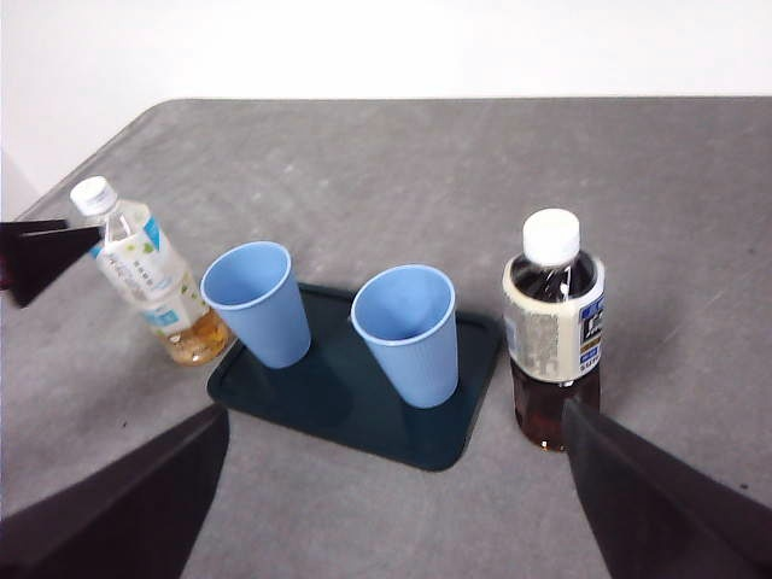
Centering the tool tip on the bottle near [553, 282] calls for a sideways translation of 90 millimeters right.
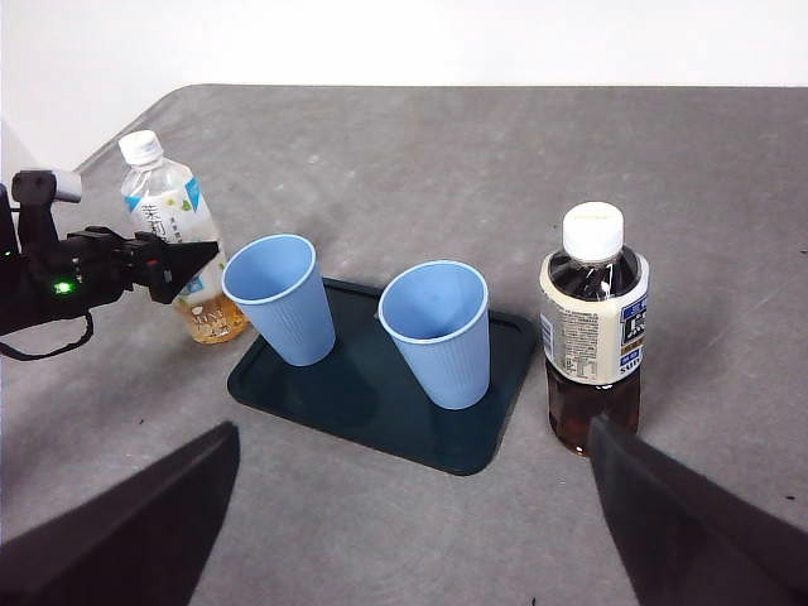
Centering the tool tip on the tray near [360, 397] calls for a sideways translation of 47 millimeters left.
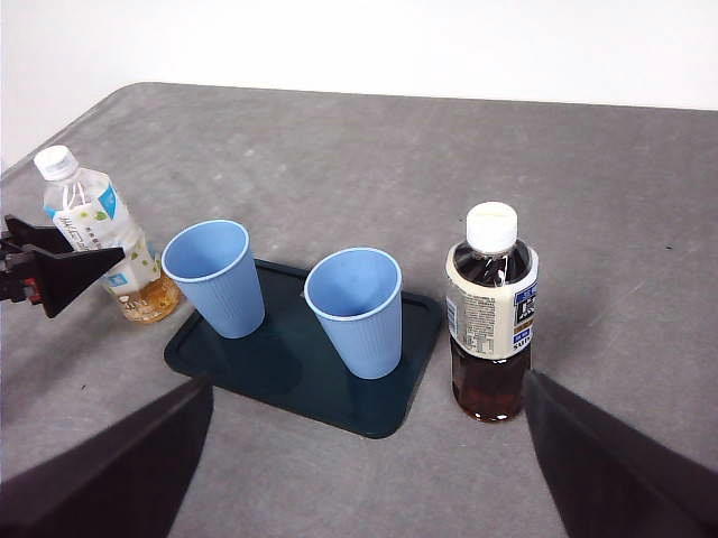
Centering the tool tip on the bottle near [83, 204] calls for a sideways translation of 249 millimeters left.
